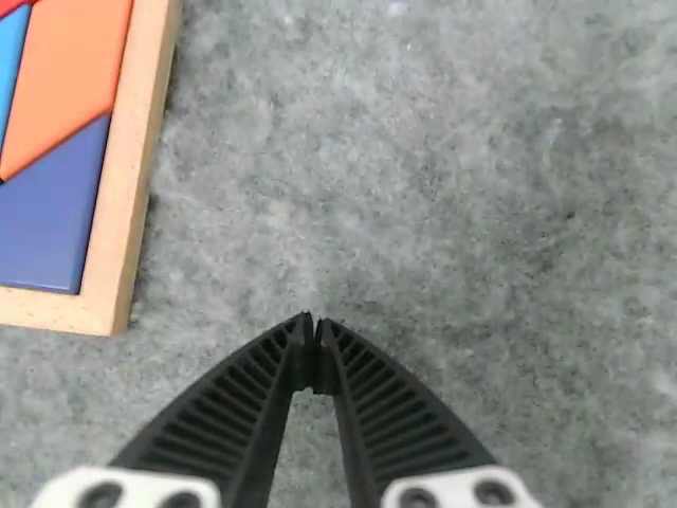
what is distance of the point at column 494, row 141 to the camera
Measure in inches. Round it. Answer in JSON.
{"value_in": 6}
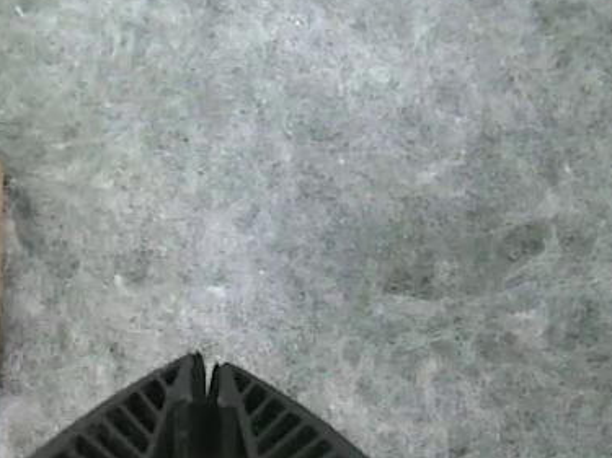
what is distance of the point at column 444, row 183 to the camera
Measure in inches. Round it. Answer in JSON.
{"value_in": 8}
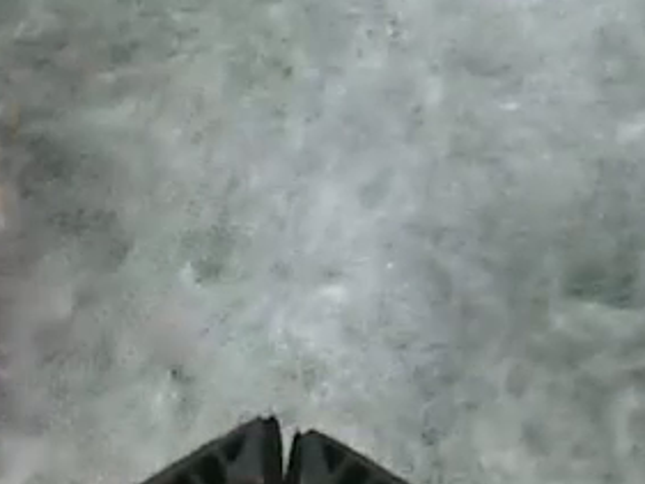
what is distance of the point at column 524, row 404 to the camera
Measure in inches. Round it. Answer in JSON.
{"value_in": 7}
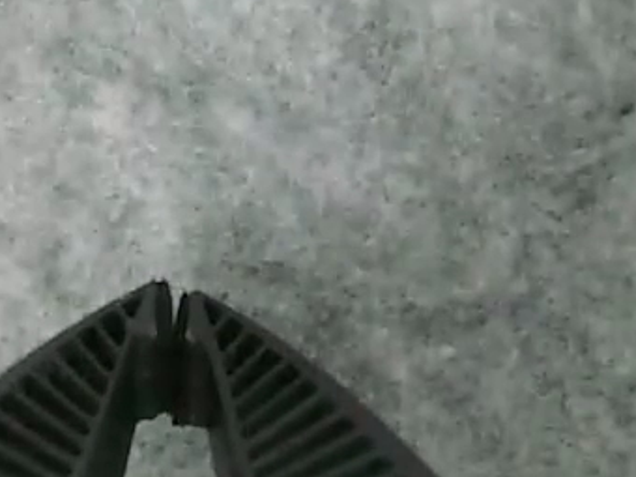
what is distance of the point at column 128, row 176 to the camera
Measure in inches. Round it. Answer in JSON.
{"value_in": 5}
